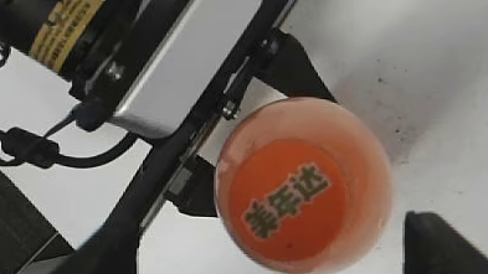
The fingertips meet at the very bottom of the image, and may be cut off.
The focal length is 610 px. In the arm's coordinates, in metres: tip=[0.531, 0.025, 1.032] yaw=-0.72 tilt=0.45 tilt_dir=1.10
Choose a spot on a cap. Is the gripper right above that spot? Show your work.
Cap: at (287, 207)
Going straight down, the gripper lands at: (282, 241)
Offset right in the picture ≈ 0.001 m
Offset up in the picture ≈ 0.008 m
Picture right, in the arm's axes = (cos(yaw), sin(yaw)) = (cos(-0.72), sin(-0.72)) = (0.752, -0.659)
Picture up, in the arm's axes = (-sin(yaw), cos(yaw)) = (0.659, 0.752)
Move = offset right × picture right + offset up × picture up = 0.001 × (0.752, -0.659) + 0.008 × (0.659, 0.752) = (0.006, 0.005) m
Target = tip + move = (0.531, 0.025) + (0.006, 0.005) = (0.537, 0.030) m
Distance to move = √(0.006² + 0.005²) = 0.008 m
Lined up (within 0.02 m)? 0.008 < 0.02, so yes
